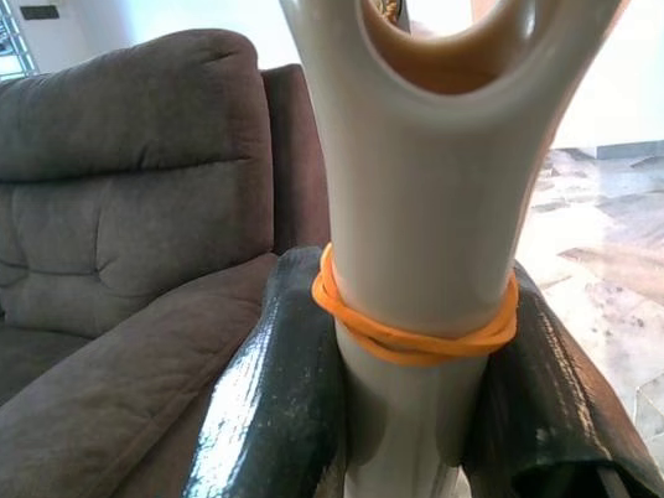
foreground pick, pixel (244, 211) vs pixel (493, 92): pixel (493, 92)
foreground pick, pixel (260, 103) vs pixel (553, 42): pixel (553, 42)
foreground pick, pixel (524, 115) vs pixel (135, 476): pixel (524, 115)
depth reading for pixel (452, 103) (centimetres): 7
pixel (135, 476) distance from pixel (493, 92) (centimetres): 62
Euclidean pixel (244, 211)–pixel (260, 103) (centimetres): 19
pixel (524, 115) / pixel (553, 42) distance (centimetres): 1
